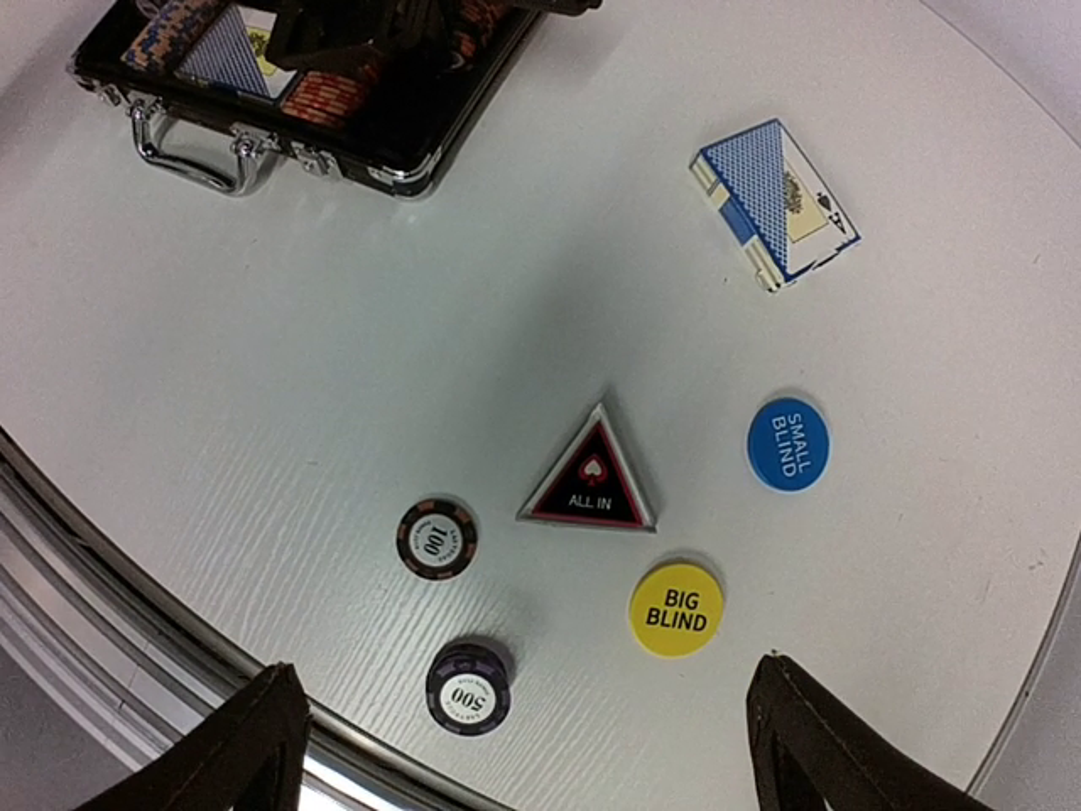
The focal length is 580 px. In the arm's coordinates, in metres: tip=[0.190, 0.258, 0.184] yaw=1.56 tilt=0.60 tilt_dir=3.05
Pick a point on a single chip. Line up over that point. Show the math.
Single chip: pixel (434, 539)
Going straight down, the gripper lands at: (505, 564)
Error right in the image: about -0.034 m
Error up in the image: about 0.013 m
Image right, in the arm's axes = (cos(yaw), sin(yaw)) = (cos(1.56), sin(1.56)) = (0.011, 1.000)
Image up, in the arm's axes = (-sin(yaw), cos(yaw)) = (-1.000, 0.011)
Move = error right * image right + error up * image up = -0.034 * (0.011, 1.000) + 0.013 * (-1.000, 0.011) = (-0.013, -0.034) m
Target = tip + move = (0.190, 0.258) + (-0.013, -0.034) = (0.177, 0.224) m
Distance to move = sqrt((-0.013)^2 + (-0.034)^2) = 0.036 m
Already lined up (within 0.02 m)? 0.036 >= 0.02, so no
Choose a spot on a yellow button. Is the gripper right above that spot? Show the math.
Yellow button: pixel (676, 610)
Going straight down, the gripper lands at: (505, 564)
Error right in the image: about 0.086 m
Error up in the image: about -0.027 m
Image right, in the arm's axes = (cos(yaw), sin(yaw)) = (cos(1.56), sin(1.56)) = (0.011, 1.000)
Image up, in the arm's axes = (-sin(yaw), cos(yaw)) = (-1.000, 0.011)
Move = error right * image right + error up * image up = 0.086 * (0.011, 1.000) + (-0.027) * (-1.000, 0.011) = (0.028, 0.086) m
Target = tip + move = (0.190, 0.258) + (0.028, 0.086) = (0.218, 0.344) m
Distance to move = sqrt(0.028^2 + 0.086^2) = 0.090 m
Lined up (within 0.02 m)? 0.090 >= 0.02, so no
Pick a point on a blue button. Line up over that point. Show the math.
Blue button: pixel (787, 443)
Going straight down, the gripper lands at: (505, 564)
Error right in the image: about 0.152 m
Error up in the image: about 0.058 m
Image right, in the arm's axes = (cos(yaw), sin(yaw)) = (cos(1.56), sin(1.56)) = (0.011, 1.000)
Image up, in the arm's axes = (-sin(yaw), cos(yaw)) = (-1.000, 0.011)
Move = error right * image right + error up * image up = 0.152 * (0.011, 1.000) + 0.058 * (-1.000, 0.011) = (-0.056, 0.153) m
Target = tip + move = (0.190, 0.258) + (-0.056, 0.153) = (0.134, 0.411) m
Distance to move = sqrt((-0.056)^2 + 0.153^2) = 0.163 m
Already lined up (within 0.02 m)? 0.163 >= 0.02, so no
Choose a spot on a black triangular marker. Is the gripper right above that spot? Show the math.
Black triangular marker: pixel (588, 475)
Going straight down, the gripper lands at: (505, 564)
Error right in the image: about 0.042 m
Error up in the image: about 0.043 m
Image right, in the arm's axes = (cos(yaw), sin(yaw)) = (cos(1.56), sin(1.56)) = (0.011, 1.000)
Image up, in the arm's axes = (-sin(yaw), cos(yaw)) = (-1.000, 0.011)
Move = error right * image right + error up * image up = 0.042 * (0.011, 1.000) + 0.043 * (-1.000, 0.011) = (-0.043, 0.042) m
Target = tip + move = (0.190, 0.258) + (-0.043, 0.042) = (0.147, 0.300) m
Distance to move = sqrt((-0.043)^2 + 0.042^2) = 0.060 m
Lined up (within 0.02 m)? 0.060 >= 0.02, so no
